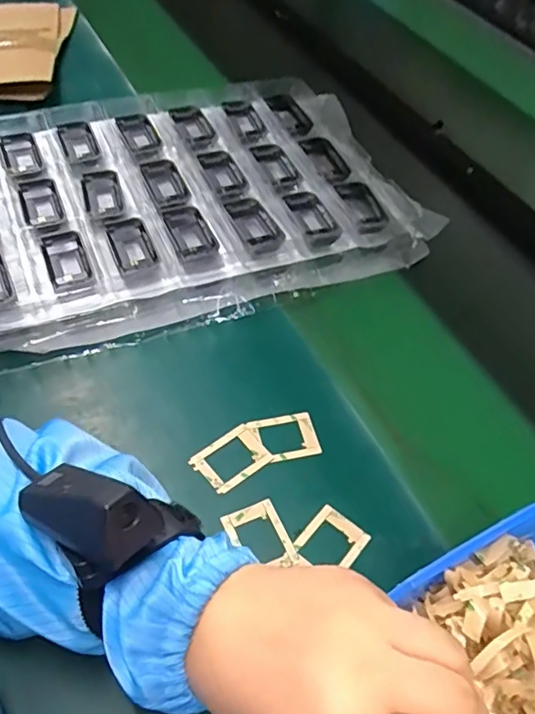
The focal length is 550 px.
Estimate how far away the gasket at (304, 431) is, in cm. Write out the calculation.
Edges: (248, 428), (311, 416)
Physical span: about 5.1 cm
Span in the image = sqrt((311 - 248)^2 + (428 - 416)^2) = 64 px
Depth = focal length * physical span / span in the image = 550 * 5.1 / 64 = 43.8 cm
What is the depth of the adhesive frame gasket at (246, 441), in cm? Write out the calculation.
Edges: (194, 471), (256, 428)
Physical span: about 5.8 cm
Span in the image = sqrt((256 - 194)^2 + (471 - 428)^2) = 75 px
Depth = focal length * physical span / span in the image = 550 * 5.8 / 75 = 42.5 cm
